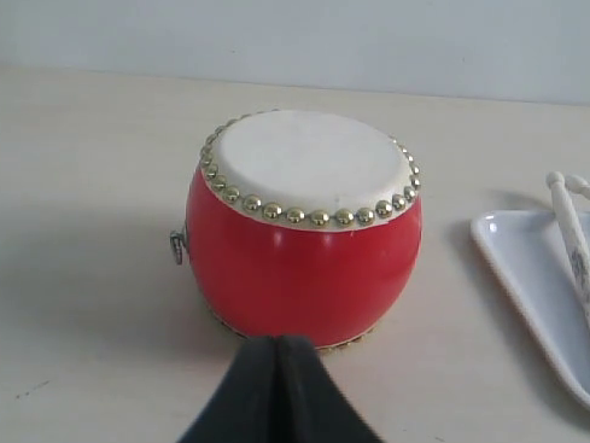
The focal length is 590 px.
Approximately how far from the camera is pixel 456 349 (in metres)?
0.364

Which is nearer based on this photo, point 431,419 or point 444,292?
point 431,419

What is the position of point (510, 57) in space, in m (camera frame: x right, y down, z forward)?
(0.231, -0.176, 0.654)

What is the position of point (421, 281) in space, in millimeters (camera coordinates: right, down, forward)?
(87, 41, 412)

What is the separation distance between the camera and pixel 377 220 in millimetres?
295

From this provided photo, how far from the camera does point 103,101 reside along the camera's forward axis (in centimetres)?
59.2

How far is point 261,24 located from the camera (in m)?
0.625

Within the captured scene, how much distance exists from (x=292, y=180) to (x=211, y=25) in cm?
38.3

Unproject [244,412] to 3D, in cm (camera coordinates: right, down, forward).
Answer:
(-0.7, 2.8, 8.6)

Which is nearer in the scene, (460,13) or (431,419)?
(431,419)

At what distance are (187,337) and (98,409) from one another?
66 mm

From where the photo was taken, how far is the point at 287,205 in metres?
0.288

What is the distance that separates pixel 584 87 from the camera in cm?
67.8

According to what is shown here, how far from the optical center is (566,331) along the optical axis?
38.4 cm

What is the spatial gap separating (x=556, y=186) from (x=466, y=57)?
217mm

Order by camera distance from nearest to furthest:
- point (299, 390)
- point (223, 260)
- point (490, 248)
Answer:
point (299, 390)
point (223, 260)
point (490, 248)

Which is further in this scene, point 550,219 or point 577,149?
point 577,149

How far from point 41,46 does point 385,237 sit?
19.69 inches

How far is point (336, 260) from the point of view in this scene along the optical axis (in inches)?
11.53

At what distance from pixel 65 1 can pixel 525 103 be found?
1.661ft

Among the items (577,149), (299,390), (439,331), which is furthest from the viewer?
(577,149)

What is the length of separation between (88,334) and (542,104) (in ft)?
1.825

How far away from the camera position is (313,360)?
0.341 ft
